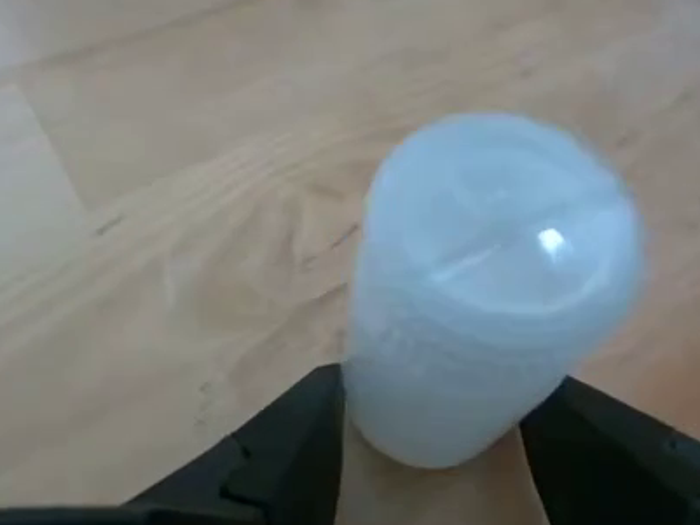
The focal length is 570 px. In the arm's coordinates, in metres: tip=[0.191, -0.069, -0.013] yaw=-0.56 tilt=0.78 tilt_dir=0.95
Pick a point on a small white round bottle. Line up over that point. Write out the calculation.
Small white round bottle: pixel (489, 286)
Where the gripper would land: (432, 381)
Offset right in the image ≈ 0.000 m
Offset up in the image ≈ 0.000 m
Image right, in the arm's axes = (cos(yaw), sin(yaw)) = (cos(-0.56), sin(-0.56)) = (0.847, -0.531)
Image up, in the arm's axes = (-sin(yaw), cos(yaw)) = (0.531, 0.847)
Move = offset right · image right + offset up · image up = 0.000 · (0.847, -0.531) + 0.000 · (0.531, 0.847) = (0.000, 0.000) m
Goal = tip + move = (0.191, -0.069) + (0.000, 0.000) = (0.191, -0.069) m
Distance to move = √(0.000² + 0.000²) = 0.000 m
Lined up before the move (within 0.02 m)? 0.000 < 0.02, so yes
